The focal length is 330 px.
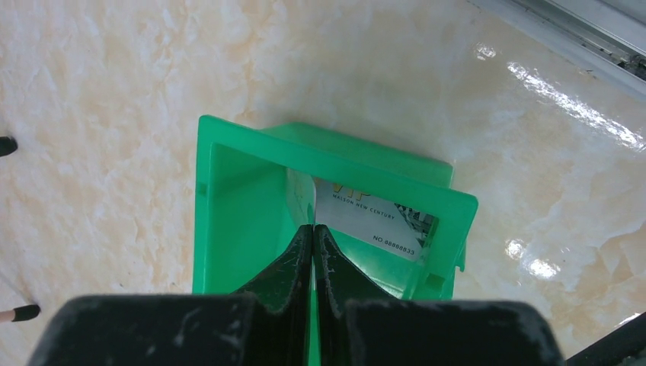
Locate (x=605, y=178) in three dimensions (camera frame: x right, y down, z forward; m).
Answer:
(0.137, -0.004, 0.158)

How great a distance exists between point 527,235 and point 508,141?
53 millimetres

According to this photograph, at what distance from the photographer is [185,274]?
30.3 centimetres

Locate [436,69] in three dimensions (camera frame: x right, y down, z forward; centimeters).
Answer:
(6.0, -6.2, 17.4)

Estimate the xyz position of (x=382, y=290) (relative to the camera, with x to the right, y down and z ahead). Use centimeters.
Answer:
(1.4, 2.5, 7.8)

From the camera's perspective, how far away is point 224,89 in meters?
0.23

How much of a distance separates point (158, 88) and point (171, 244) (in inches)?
5.38

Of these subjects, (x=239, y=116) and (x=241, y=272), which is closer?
(x=241, y=272)

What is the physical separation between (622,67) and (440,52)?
0.08 meters

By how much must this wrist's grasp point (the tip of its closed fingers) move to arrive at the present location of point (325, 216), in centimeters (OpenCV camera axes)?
(0.6, 0.0, 6.7)

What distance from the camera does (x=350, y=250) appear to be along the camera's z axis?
22.0 centimetres

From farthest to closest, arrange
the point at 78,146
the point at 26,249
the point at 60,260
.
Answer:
the point at 26,249 > the point at 60,260 > the point at 78,146

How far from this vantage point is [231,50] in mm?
219

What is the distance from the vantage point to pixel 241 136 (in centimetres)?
13.9

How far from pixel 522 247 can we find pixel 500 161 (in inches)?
1.99

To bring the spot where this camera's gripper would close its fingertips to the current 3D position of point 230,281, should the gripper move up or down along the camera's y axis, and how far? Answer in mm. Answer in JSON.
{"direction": "down", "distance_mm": 37}

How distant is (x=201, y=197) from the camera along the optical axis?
15.8 cm

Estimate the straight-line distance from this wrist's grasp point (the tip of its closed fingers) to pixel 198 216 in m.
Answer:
0.06

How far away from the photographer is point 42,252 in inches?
15.76

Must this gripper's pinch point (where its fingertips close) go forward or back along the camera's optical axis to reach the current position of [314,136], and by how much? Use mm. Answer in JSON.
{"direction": "forward", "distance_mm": 48}

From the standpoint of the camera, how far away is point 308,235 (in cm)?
12.5

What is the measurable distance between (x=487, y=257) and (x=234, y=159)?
153 mm

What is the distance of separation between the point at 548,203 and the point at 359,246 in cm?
10.9

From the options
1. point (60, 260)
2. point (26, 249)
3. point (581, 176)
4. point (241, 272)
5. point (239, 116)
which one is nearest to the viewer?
point (581, 176)

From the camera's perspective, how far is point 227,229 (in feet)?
0.58

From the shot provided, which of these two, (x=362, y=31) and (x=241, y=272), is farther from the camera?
(x=241, y=272)

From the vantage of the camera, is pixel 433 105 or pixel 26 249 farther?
pixel 26 249
